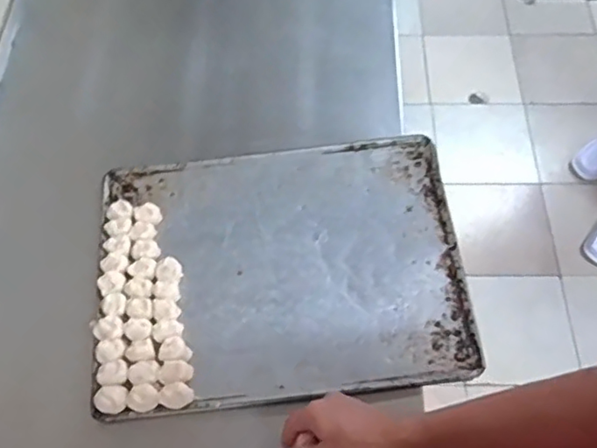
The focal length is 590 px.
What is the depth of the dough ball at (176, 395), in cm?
65.4
